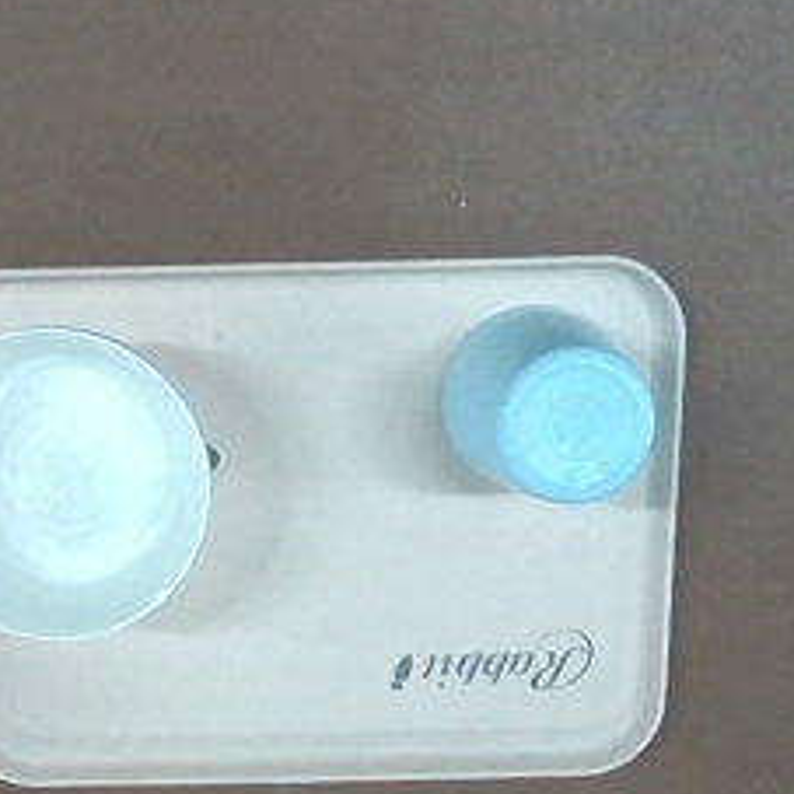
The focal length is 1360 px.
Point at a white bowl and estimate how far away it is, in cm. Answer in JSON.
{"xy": [50, 477], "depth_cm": 55.1}
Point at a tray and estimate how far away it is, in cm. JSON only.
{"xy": [292, 676], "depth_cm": 58.9}
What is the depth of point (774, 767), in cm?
59.9
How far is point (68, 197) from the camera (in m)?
0.543
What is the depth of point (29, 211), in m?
0.544
